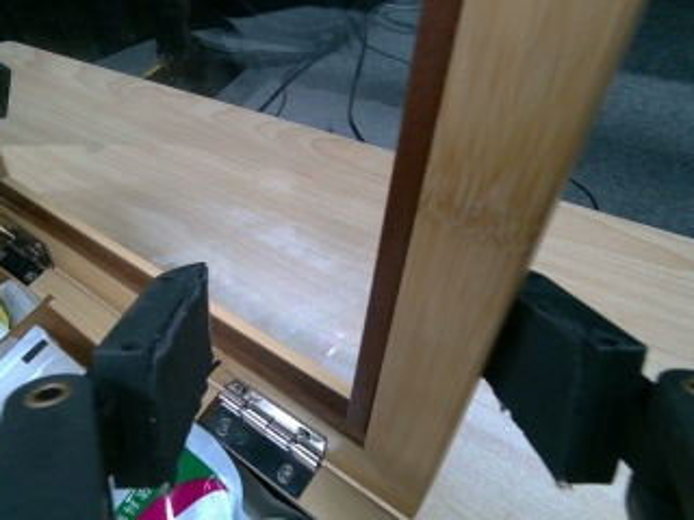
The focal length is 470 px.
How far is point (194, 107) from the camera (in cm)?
37.4
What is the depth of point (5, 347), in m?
0.17
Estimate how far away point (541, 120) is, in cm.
5.0
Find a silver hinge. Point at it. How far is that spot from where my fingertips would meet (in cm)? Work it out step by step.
Where the fingertips would meet: at (340, 287), depth ≈ 11.2 cm
Silver hinge: at (256, 430), depth ≈ 14.0 cm
Ahead = object depth - fingertip depth = 14.0 - 11.2 = 2.8 cm
Right of the fingertips ≈ -2.2 cm
Down from the fingertips ≈ 4.4 cm
Total distance = √(ahead² + right² + down²) = √(2.8² + (-2.2)² + 4.4²) = 5.7 cm
